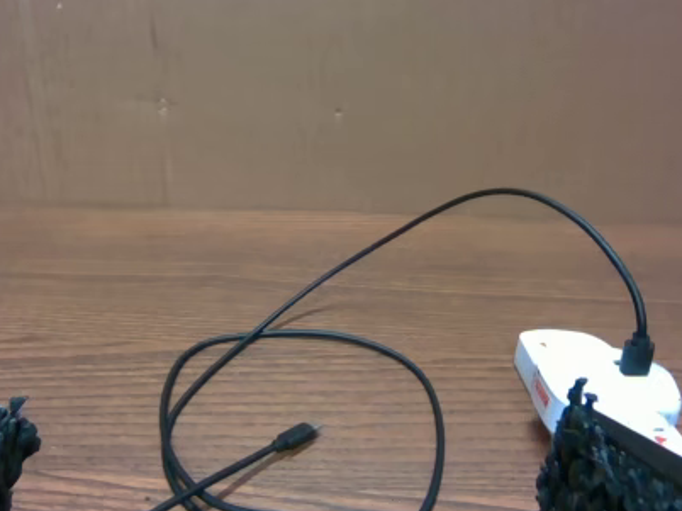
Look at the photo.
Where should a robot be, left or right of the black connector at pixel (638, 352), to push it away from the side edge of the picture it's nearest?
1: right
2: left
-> 1
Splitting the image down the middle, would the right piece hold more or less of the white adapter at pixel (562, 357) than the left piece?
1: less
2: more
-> 2
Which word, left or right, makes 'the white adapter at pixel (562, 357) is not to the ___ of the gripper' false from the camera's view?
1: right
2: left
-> 1
